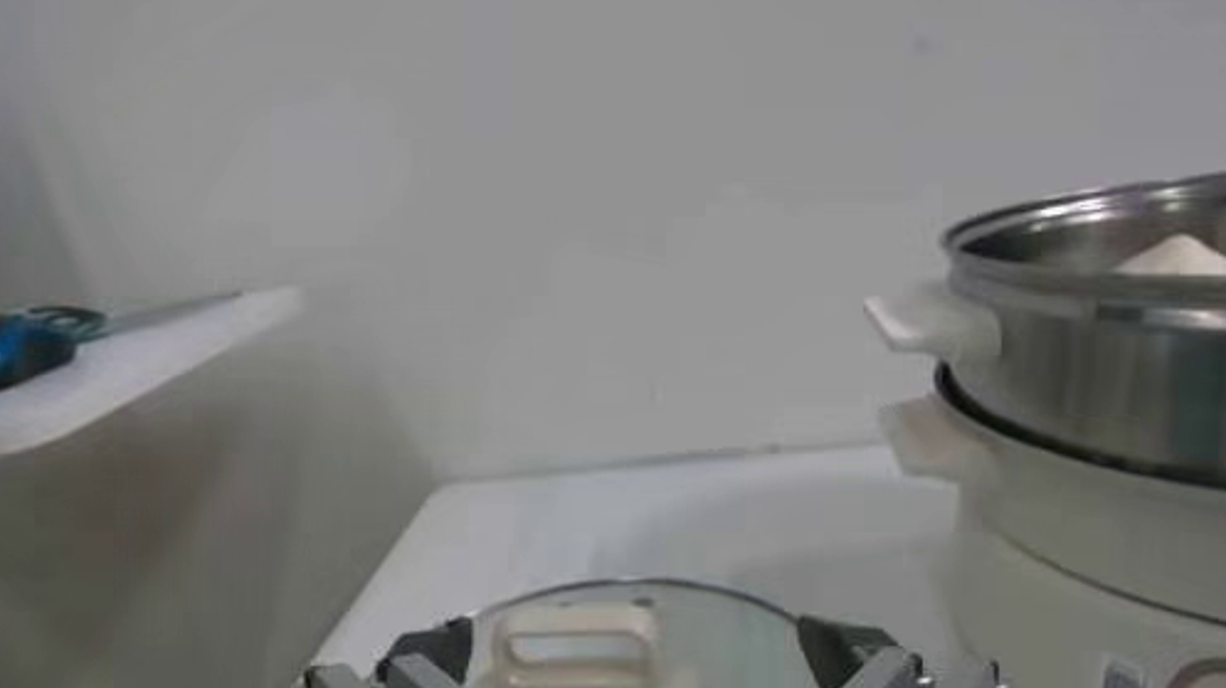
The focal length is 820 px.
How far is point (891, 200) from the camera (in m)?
0.662
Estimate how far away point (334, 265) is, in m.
0.737
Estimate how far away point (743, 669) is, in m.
0.453
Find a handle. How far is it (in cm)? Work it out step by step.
Location: (928, 321)
Edge pixels: (872, 321), (997, 321)
Size in the image = 997 - 872 = 125 px
True size: about 5.7 cm
Depth = focal length * true size / size in the image = 820 * 5.7 / 125 = 37.4 cm
